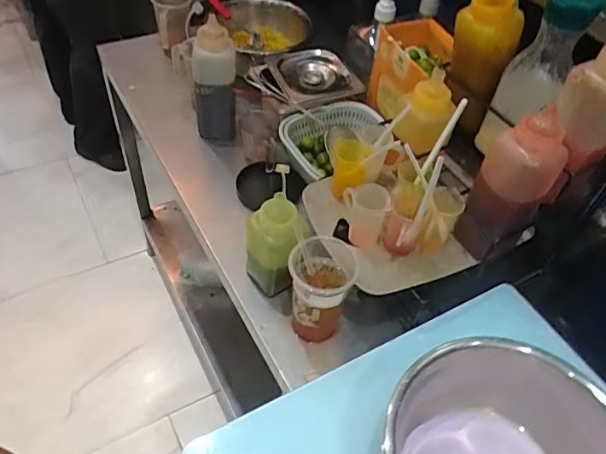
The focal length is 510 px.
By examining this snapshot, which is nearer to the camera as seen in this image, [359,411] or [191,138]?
[359,411]

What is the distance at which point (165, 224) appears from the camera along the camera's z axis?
64.54 inches

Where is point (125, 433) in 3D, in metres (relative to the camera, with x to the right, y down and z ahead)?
(-0.497, 0.575, 1.436)

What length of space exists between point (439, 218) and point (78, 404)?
48.89 inches

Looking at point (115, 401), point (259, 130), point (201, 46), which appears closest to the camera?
point (201, 46)

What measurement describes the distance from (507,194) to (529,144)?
7.0 cm

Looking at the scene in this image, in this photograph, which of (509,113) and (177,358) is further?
(177,358)

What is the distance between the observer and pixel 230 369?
1431mm

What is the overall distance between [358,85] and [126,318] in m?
0.991

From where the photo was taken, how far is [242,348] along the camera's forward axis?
4.644 feet

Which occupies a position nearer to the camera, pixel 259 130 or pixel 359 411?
pixel 359 411

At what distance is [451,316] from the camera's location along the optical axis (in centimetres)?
75.1

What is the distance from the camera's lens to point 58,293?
1.610 m

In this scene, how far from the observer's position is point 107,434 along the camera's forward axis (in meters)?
1.451

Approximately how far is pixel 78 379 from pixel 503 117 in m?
1.333

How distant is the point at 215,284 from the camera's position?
4.687ft

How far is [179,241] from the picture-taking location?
5.341ft

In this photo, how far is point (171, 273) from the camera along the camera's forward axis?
4.882 ft

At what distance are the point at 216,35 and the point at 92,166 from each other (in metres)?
1.349

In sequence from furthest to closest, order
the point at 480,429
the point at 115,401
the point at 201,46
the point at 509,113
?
the point at 115,401, the point at 201,46, the point at 509,113, the point at 480,429

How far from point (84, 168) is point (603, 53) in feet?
6.323

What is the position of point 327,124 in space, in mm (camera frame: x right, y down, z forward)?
(49, -206, 1031)

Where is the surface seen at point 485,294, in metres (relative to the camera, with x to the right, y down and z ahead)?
(0.273, 0.102, 0.771)
